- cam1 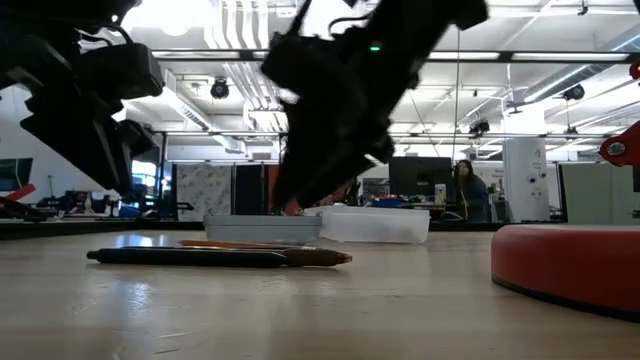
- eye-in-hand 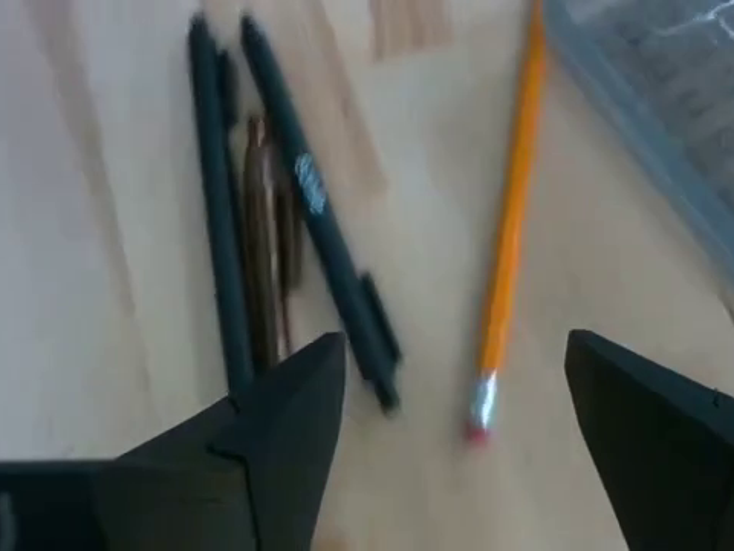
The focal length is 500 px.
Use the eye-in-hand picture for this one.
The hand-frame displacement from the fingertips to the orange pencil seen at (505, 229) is 0.6 inches to the right, 0.5 inches up and 2.4 inches forward.
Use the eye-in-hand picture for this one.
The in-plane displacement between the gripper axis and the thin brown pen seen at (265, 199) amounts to 2.5 inches to the left and 0.9 inches up.
